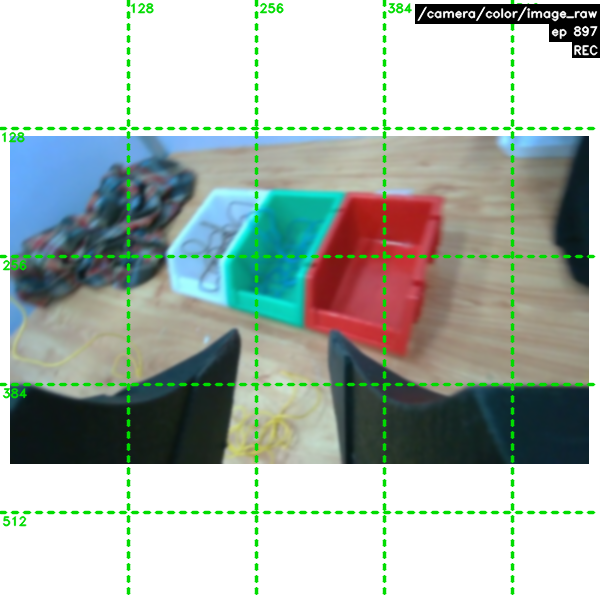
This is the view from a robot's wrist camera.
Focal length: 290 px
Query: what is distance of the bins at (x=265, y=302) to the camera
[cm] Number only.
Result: 37.6
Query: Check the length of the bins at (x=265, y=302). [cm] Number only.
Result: 18.1
